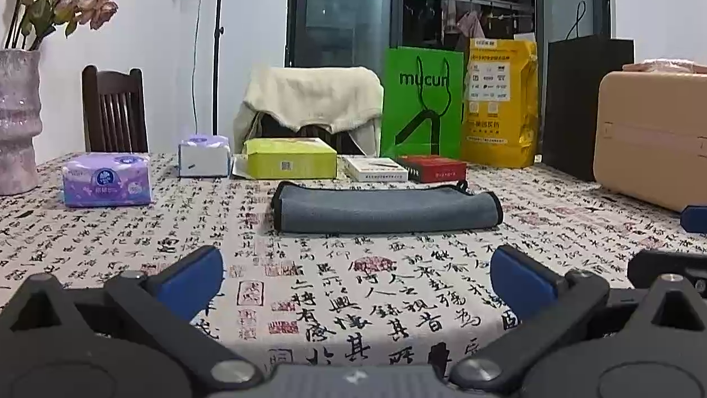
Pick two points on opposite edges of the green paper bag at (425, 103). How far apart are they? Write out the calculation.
Real size ≈ 18.5 cm
Edge pixels: (383, 101), (461, 105)
Size in pixels = sqrt((461 - 383)^2 + (105 - 101)^2) = 78 px
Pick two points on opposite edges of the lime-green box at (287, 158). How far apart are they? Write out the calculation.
Real size ≈ 16.9 cm
Edge pixels: (247, 158), (336, 158)
Size in pixels = 336 - 247 = 89 px
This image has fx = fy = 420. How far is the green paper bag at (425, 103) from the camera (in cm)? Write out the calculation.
Depth = focal length * real size / size in pixels = 420 * 18.5 / 78 = 99.6 cm
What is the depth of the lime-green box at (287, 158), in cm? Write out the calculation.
Depth = focal length * real size / size in pixels = 420 * 16.9 / 89 = 79.8 cm
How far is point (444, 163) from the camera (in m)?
0.810
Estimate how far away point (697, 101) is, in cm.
50.0
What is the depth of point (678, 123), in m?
0.542
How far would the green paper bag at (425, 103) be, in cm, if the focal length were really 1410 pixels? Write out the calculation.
Depth = focal length * real size / size in pixels = 1410 * 18.5 / 78 = 334.4 cm
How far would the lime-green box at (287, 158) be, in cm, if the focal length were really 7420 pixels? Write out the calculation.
Depth = focal length * real size / size in pixels = 7420 * 16.9 / 89 = 1409.0 cm
